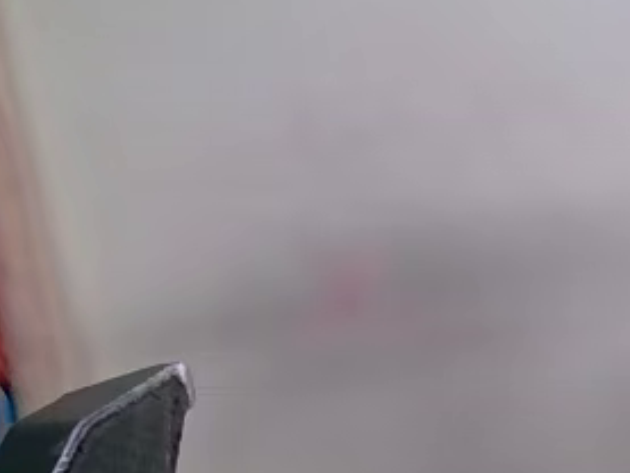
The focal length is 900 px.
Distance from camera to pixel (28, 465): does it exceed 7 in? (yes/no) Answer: no
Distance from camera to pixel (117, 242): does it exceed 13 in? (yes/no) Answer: no
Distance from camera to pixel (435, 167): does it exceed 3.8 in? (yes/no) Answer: yes
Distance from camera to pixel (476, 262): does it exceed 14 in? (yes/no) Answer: no
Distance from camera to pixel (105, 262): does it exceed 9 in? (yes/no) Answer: no
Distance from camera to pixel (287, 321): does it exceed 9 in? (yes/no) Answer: no
